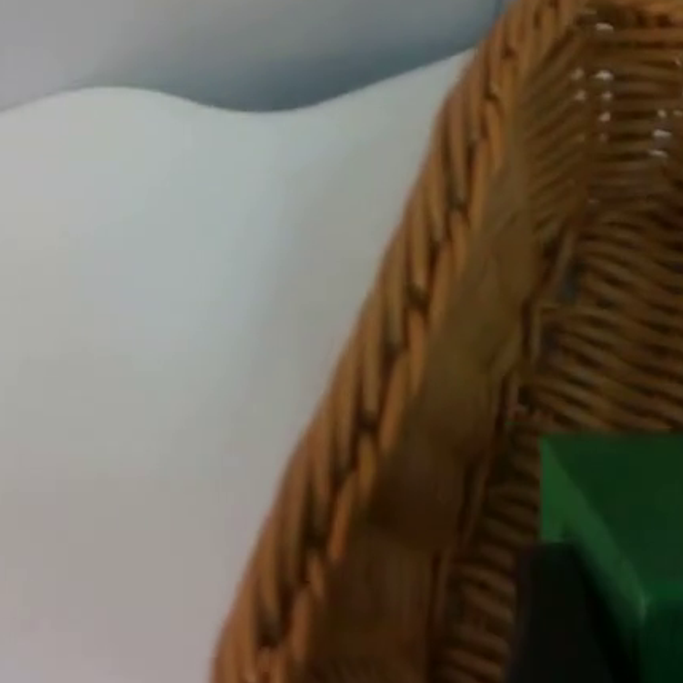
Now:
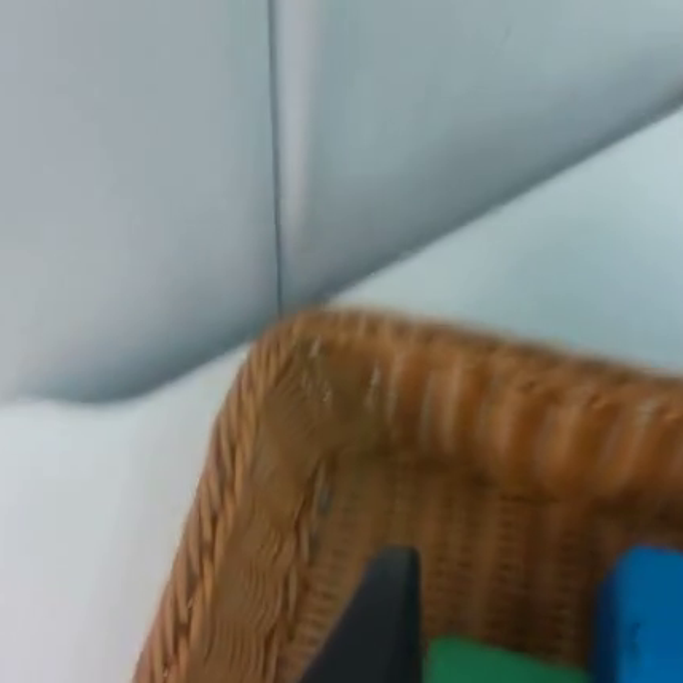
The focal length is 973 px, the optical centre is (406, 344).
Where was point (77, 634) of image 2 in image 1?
[186, 424]
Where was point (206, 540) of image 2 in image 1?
[416, 289]
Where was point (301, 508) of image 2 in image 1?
[536, 287]
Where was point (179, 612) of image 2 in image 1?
[365, 397]
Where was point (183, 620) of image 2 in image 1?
[372, 411]
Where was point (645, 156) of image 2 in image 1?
out of view
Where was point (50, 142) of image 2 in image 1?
out of view
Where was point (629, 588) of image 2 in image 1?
out of view
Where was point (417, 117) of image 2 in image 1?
out of view
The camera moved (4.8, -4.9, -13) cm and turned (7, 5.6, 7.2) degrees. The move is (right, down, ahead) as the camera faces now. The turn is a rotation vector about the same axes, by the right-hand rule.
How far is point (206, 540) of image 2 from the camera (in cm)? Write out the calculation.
In image 1: (416, 289)
Lens distortion: small
With the camera's turn undone = (416, 289) rotated by (-7, -5.6, -7.2) degrees = (321, 413)
Shift in y = 413 - 540 = -127 px
Pixels from centre = 413 - 344 = 69 px
Depth = (focal length * move down - pixels from centre * move ahead) / shift = (973 * (-4.9) - 69 * (-13)) / (-127) = (-4767.7 - (-897)) / (-127) = -3870.7 / (-127) = 30.5 cm
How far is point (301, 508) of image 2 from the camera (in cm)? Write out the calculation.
In image 1: (536, 287)
Lens distortion: small
With the camera's turn undone = (536, 287) rotated by (-7, -5.6, -7.2) degrees = (440, 396)
Shift in x = 440 - 301 = 139 px
Pixels from centre = 440 - 406 = 34 px
Depth = (focal length * move right - pixels from centre * move ahead) / shift = (973 * 4.8 - 34 * (-13)) / 139 = (4670.4 - (-442)) / 139 = 5112.4 / 139 = 36.8 cm
